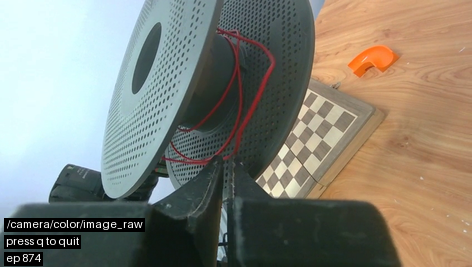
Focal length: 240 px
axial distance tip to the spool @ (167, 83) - 1.1 cm
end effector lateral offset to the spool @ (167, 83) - 2.6 cm to the left
